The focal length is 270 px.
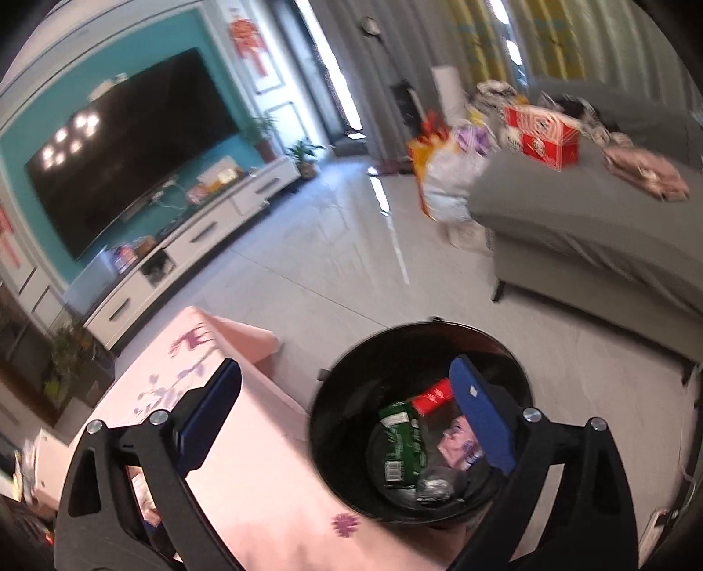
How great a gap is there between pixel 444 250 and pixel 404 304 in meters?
0.31

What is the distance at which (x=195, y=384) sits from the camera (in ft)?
1.19

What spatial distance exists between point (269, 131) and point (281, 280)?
1.58 metres

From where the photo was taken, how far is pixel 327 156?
2.54 metres

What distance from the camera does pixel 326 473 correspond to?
0.21 meters

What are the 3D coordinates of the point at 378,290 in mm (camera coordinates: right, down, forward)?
(111, 13, 1004)

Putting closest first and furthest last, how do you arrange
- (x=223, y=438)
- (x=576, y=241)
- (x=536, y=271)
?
1. (x=223, y=438)
2. (x=576, y=241)
3. (x=536, y=271)

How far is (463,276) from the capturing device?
2.947 ft

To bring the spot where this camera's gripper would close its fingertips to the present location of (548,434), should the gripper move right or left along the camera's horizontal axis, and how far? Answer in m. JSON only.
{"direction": "right", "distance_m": 0.056}

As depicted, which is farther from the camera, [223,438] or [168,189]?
[168,189]

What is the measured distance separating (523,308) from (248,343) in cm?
83.5

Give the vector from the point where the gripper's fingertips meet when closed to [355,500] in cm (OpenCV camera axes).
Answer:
(0.5, 16.7, 7.0)

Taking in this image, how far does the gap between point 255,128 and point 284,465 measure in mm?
2425

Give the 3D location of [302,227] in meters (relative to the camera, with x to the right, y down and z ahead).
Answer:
(-0.283, -0.369, 1.643)

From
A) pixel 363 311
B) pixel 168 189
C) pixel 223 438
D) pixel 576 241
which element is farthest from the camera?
pixel 168 189

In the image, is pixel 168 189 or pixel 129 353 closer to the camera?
pixel 129 353

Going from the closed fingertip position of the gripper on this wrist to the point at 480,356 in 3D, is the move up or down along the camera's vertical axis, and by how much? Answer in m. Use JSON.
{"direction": "down", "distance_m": 0.042}

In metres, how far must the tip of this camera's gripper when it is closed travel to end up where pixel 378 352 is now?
0.20

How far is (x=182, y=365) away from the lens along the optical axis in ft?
1.34

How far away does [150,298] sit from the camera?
60.16 inches

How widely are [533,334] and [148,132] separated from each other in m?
2.49

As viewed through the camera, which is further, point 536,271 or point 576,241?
point 536,271

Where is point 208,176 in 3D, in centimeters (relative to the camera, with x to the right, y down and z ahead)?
(-111.7, -87.8, 182.2)

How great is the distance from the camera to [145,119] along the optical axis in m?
1.28

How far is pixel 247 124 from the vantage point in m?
1.90

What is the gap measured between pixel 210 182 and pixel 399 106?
4.975 feet

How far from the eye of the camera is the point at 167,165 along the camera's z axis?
1558 millimetres
